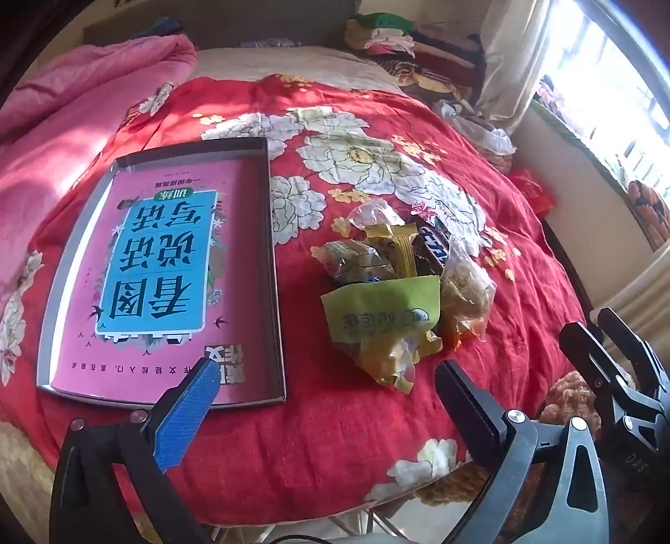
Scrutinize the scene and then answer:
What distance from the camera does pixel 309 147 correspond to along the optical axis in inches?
13.04

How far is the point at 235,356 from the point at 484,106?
1.925m

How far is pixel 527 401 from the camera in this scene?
202 millimetres

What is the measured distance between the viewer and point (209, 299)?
0.197m

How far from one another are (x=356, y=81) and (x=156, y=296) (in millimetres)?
877

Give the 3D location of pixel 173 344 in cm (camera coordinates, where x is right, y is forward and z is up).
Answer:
(-12.1, 17.2, -4.5)

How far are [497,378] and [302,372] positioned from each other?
7.18 inches

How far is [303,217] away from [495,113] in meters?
1.733

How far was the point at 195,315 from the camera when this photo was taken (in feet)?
0.616

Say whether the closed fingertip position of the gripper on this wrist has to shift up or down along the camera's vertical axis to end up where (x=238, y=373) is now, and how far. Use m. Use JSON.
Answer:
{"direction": "down", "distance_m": 0.029}

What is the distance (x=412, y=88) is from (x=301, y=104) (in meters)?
1.254

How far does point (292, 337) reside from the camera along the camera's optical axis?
196 mm

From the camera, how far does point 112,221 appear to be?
0.214m

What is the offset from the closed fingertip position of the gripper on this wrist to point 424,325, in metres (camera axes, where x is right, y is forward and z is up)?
(0.065, 0.036, 0.008)

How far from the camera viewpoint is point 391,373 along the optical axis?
6.61 inches

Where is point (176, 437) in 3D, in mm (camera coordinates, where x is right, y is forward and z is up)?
(-52, 65, -51)

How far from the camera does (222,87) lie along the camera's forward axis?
44.0cm

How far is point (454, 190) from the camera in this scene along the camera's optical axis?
12.48 inches

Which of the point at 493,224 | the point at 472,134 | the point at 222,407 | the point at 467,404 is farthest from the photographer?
the point at 472,134

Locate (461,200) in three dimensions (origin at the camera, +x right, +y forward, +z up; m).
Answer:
(0.183, 0.313, 0.121)

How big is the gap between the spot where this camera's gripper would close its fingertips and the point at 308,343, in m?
0.067

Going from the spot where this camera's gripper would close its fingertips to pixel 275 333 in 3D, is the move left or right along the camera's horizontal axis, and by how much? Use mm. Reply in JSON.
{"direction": "left", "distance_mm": 38}

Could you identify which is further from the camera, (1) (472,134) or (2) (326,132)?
(1) (472,134)

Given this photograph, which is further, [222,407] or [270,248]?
[270,248]

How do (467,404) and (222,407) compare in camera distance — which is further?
(222,407)

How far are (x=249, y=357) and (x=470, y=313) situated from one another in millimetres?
175

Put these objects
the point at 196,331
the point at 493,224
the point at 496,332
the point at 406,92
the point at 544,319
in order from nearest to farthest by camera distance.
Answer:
the point at 196,331
the point at 496,332
the point at 544,319
the point at 493,224
the point at 406,92
